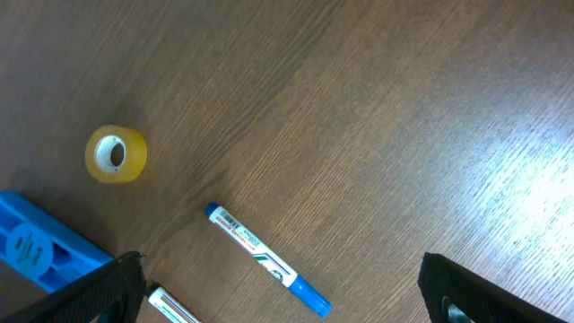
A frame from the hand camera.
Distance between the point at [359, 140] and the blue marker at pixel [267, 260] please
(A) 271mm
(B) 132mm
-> B
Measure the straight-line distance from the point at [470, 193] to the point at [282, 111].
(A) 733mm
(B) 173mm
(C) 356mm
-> B
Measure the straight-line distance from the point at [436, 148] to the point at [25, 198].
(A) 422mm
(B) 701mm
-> A
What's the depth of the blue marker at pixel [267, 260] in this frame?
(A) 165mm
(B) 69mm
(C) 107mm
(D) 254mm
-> D
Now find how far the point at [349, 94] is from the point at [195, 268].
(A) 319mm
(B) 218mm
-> B
